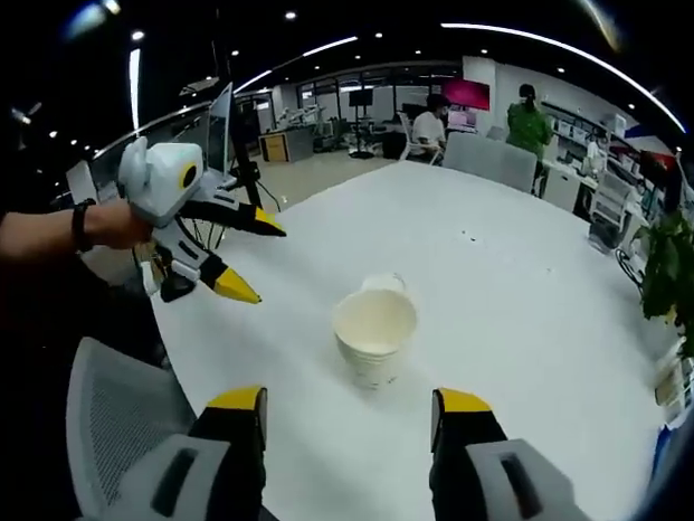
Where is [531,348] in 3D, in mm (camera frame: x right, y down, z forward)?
(278, 125, 253)

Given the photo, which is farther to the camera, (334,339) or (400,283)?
(334,339)

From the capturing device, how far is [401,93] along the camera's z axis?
398.9 cm

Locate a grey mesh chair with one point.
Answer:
(112, 426)

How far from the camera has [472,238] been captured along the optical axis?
0.50m

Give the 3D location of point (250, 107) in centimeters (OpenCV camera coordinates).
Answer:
(-237.1, -386.6, 461.2)

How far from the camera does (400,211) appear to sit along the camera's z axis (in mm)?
619

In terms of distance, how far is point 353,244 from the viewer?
19.83 inches

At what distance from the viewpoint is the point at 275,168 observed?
13.790 ft

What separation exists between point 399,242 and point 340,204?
0.880 feet

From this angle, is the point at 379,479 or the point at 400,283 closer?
the point at 379,479

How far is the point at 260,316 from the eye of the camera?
35.5 cm

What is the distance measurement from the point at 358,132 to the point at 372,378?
15.415ft

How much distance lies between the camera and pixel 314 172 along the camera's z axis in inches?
137.30

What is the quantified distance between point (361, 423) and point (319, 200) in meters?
0.64

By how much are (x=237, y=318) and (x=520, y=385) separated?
0.44 m

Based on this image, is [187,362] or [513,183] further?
[513,183]

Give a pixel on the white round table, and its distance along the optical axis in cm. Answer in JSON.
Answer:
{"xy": [525, 314], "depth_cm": 30.5}

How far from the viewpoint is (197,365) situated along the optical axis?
0.915 ft
